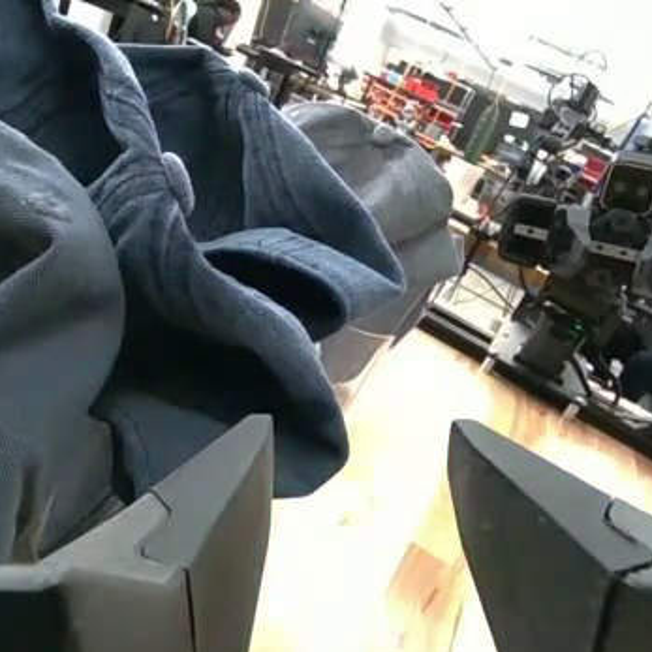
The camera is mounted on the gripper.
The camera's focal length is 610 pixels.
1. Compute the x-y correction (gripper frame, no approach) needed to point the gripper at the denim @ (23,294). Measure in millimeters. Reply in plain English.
The sideways and vertical offset from the gripper's axis to the denim @ (23,294) is 70 millimeters to the left and 23 millimeters up.
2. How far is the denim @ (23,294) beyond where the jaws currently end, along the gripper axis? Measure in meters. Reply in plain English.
The along-axis distance from the fingertips to the denim @ (23,294) works out to 0.023 meters.
